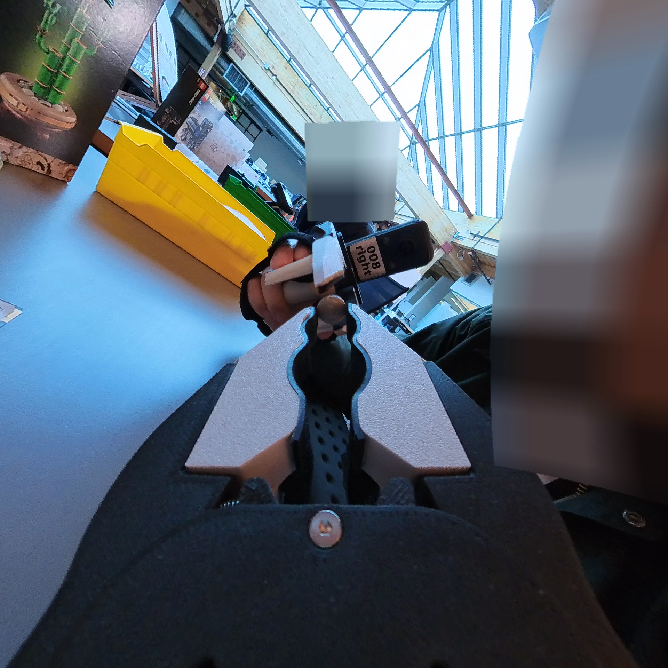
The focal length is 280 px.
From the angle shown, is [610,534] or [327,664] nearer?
[327,664]

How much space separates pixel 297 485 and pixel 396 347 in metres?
0.193

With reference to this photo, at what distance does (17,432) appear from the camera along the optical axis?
0.143m

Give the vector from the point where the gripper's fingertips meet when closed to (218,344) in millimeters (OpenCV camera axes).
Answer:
(-138, 27, 184)

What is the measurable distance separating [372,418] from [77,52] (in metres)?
0.465

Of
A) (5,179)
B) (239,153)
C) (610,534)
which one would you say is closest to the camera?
(610,534)

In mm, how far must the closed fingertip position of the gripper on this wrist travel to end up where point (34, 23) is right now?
393

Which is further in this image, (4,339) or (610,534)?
(610,534)

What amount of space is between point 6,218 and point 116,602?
0.354 metres

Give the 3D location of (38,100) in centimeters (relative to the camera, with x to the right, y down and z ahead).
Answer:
(-30.5, -24.0, 28.9)

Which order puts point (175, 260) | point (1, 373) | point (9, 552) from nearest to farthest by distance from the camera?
point (9, 552), point (1, 373), point (175, 260)

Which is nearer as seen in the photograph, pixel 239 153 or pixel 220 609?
pixel 220 609

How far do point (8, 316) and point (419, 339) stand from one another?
0.437 meters

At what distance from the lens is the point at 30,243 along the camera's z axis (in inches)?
9.56

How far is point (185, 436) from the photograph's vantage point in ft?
0.233

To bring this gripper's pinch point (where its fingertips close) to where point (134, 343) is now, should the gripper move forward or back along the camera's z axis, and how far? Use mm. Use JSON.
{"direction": "forward", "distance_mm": 91}

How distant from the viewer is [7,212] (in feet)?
0.827

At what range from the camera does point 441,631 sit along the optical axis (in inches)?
1.55

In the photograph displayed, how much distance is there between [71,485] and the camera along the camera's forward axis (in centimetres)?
14.1

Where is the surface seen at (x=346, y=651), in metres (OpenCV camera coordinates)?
(0.002, 0.043, 0.038)

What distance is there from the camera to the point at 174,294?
34.9 centimetres

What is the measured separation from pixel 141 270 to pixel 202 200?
0.168 metres

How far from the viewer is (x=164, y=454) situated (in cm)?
6.7

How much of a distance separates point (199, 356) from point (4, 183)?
0.833 feet

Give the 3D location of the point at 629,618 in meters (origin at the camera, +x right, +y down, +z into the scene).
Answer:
(0.194, 0.186, 0.184)

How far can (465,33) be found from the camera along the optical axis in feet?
14.962

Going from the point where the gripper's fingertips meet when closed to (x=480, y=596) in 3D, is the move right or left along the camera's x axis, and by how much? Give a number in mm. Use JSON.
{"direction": "right", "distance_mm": 23}
